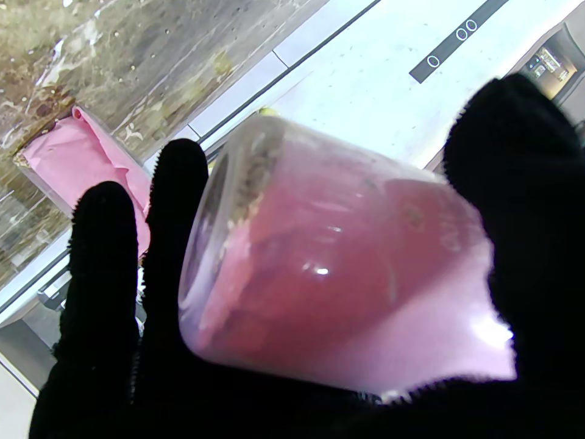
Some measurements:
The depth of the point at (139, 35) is 0.204 m.
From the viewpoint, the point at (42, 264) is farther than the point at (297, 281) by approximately 0.421 m.
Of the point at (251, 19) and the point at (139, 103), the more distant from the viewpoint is the point at (251, 19).
